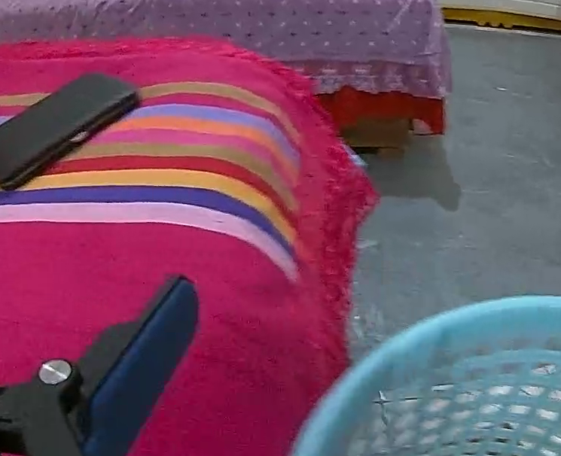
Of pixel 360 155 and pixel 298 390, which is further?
pixel 360 155

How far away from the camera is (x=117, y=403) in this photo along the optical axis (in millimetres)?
83

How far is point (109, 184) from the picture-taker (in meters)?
0.307

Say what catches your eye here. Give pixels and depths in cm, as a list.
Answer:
- blue basket [321, 437]: 18.4 cm

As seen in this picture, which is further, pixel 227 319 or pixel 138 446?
pixel 227 319

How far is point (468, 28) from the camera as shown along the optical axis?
2.138 metres

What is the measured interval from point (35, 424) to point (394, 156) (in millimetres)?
1244

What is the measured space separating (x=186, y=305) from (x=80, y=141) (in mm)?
281

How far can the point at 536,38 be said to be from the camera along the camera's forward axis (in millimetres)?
2056

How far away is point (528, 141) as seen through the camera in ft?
4.181

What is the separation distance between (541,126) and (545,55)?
82.4 cm

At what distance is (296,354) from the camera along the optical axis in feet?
0.870

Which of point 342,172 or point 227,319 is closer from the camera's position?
point 227,319

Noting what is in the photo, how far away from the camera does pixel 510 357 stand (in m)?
0.246

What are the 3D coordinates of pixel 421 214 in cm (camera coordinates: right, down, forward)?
(32.6, -2.7, 104.8)

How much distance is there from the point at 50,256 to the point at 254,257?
127mm

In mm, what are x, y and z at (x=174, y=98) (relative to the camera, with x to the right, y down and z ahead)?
(-96, -108, 388)

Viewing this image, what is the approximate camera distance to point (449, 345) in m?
0.230
